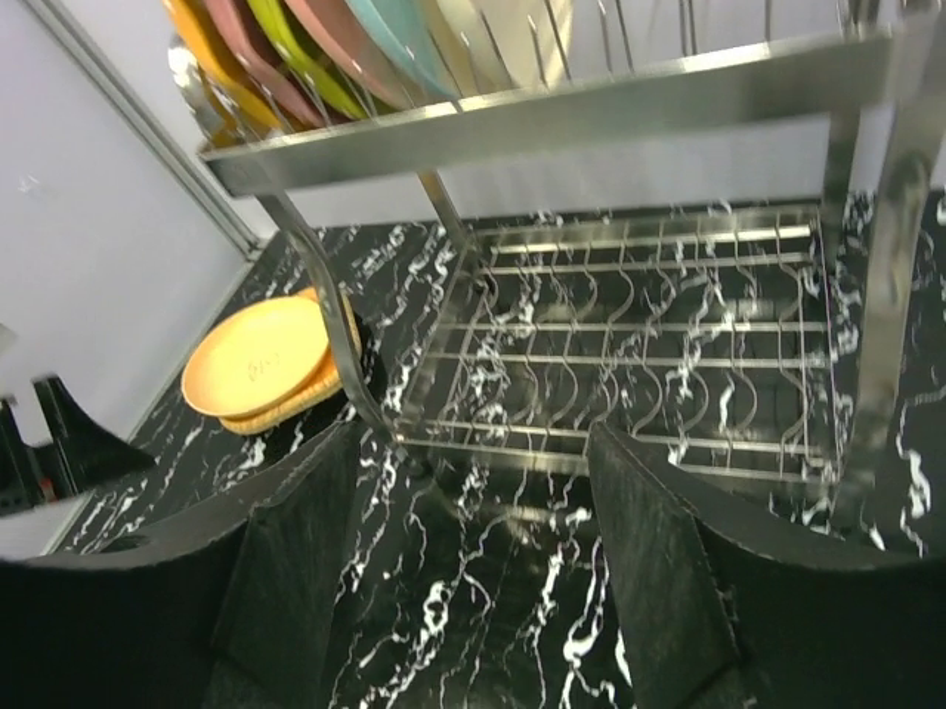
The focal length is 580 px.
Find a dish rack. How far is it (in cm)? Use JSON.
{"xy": [566, 331], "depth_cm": 64.9}
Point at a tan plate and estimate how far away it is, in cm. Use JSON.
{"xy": [268, 347], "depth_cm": 75.6}
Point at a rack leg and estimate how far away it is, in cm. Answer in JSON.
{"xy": [281, 207], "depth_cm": 39.8}
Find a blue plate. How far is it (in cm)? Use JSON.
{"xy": [395, 25], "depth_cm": 26.5}
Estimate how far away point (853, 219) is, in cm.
60.2
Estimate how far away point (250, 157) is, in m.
0.318
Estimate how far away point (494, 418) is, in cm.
61.2
